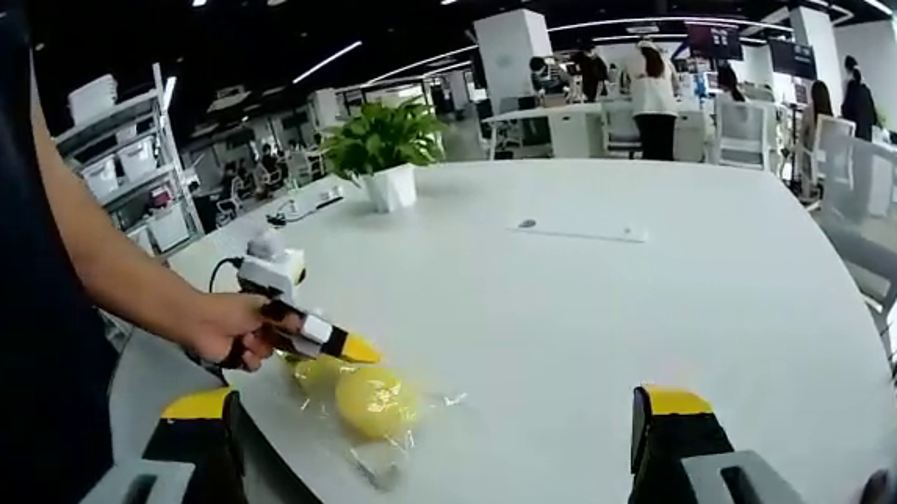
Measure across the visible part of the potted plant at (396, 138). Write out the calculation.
Physical span ≈ 27.8 cm
Opposite edges: (361, 180), (425, 106)
Apparent span = √((425 - 361)² + (180 - 106)²) = 98 px
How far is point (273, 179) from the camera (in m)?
5.324
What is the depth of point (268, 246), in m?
0.324
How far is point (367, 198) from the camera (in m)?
1.195
